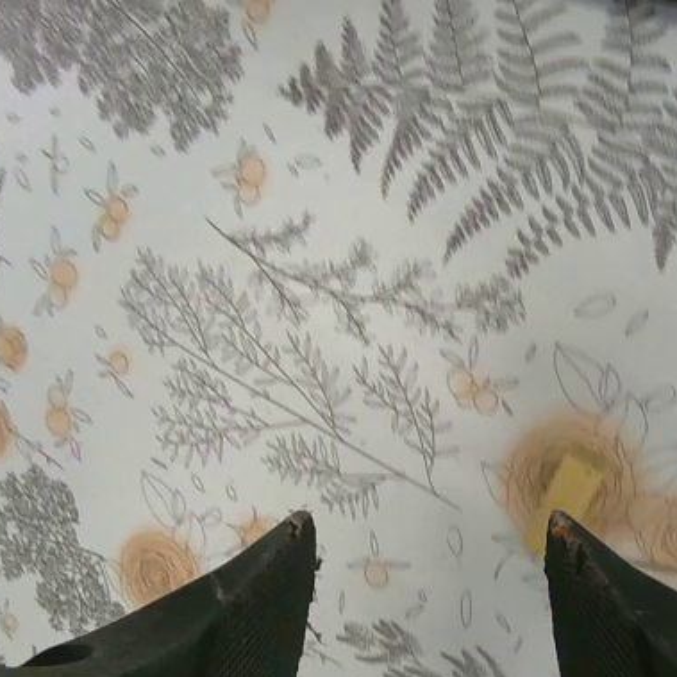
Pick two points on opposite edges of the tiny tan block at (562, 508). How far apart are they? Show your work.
True size ≈ 1.2 cm
Edges: (543, 498), (581, 518)
Size in pixels = √((581 - 543)² + (518 - 498)²) = 43 px
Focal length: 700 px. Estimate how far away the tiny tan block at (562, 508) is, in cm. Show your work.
Depth = focal length × true size / size in pixels = 700 × 1.2 / 43 = 19.5 cm
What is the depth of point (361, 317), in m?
0.242
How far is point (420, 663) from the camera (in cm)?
25.5
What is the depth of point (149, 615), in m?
0.091
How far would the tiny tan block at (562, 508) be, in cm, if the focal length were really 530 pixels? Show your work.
Depth = focal length × true size / size in pixels = 530 × 1.2 / 43 = 14.8 cm
